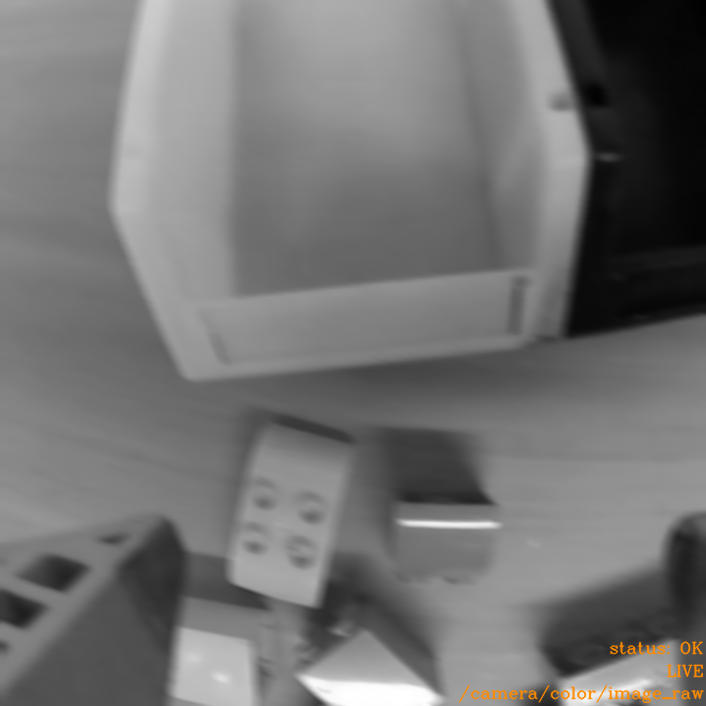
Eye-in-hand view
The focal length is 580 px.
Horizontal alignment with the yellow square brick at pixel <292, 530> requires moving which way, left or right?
Looks like left.

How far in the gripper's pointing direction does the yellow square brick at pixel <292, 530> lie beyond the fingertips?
Approx. 0.055 m.

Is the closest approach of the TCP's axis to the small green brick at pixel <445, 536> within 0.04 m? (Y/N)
N

